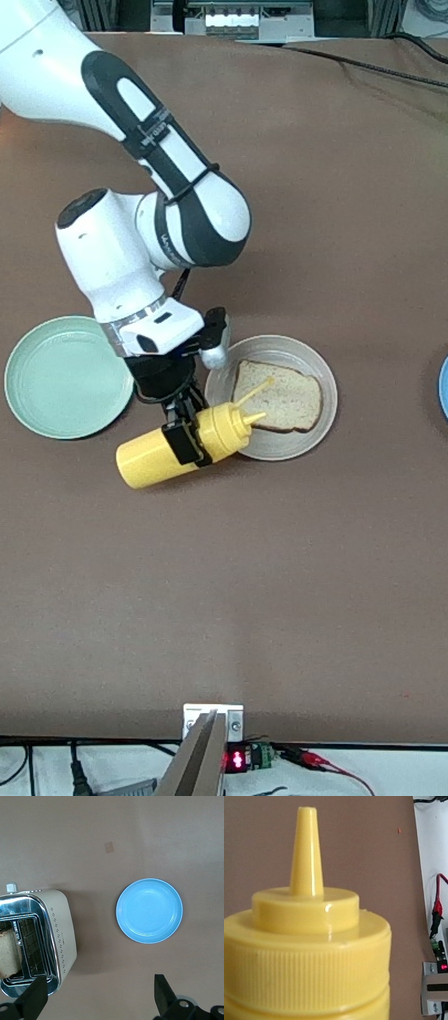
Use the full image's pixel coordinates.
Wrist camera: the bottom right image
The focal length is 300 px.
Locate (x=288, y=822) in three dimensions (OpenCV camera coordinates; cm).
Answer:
(-5.3, -9.5, 33.2)

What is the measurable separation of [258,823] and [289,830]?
0.127 ft

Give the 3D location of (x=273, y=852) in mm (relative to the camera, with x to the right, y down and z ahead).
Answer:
(-65, -58, 310)

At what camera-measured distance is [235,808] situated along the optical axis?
0.29 meters

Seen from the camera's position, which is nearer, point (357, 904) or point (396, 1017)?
point (357, 904)

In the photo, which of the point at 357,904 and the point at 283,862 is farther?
the point at 283,862

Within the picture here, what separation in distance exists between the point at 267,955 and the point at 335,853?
31.1 centimetres

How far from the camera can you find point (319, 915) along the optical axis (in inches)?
3.38

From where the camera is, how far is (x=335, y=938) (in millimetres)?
84

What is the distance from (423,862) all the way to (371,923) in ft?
1.57

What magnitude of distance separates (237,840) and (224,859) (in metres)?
0.03

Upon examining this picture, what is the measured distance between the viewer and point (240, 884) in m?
0.28

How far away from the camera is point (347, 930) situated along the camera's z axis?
0.302 ft

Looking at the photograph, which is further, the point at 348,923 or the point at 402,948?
the point at 402,948

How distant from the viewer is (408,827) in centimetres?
53.0

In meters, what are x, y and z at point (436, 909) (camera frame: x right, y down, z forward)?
(0.171, 0.002, 0.511)

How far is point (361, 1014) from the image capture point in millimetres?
89

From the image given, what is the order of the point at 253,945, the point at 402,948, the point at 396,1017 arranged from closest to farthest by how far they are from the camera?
the point at 253,945, the point at 396,1017, the point at 402,948

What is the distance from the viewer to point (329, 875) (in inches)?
14.27

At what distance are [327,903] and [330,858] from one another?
0.29 m

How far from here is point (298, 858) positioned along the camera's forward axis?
0.10 m

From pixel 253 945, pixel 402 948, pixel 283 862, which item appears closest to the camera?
pixel 253 945

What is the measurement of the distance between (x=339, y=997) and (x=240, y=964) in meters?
0.03
